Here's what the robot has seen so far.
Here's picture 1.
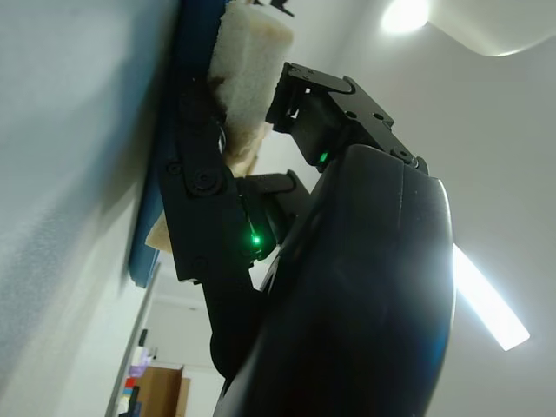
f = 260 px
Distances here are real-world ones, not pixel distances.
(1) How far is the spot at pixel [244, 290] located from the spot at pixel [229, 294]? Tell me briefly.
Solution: It's about 4 millimetres.
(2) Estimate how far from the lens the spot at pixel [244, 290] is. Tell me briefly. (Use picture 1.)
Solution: Close to 70 millimetres.
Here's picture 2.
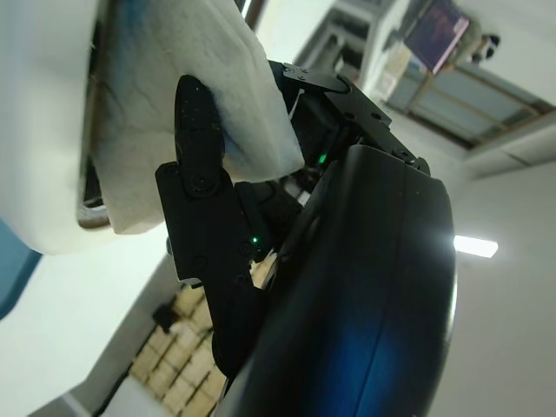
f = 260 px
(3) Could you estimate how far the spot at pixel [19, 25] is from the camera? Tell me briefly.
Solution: Maybe 72 millimetres.
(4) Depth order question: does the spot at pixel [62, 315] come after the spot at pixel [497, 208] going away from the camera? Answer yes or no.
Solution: No
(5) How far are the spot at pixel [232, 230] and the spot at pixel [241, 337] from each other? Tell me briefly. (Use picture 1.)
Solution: Around 28 millimetres.
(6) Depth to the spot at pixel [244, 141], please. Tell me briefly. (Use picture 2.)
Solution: Looks like 98 millimetres.
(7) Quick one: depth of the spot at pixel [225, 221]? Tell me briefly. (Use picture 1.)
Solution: 76 millimetres.
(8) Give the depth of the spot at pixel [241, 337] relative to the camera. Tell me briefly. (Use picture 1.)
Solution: Close to 66 millimetres.
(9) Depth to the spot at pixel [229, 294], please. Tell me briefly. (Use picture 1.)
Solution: Somewhere near 70 millimetres.
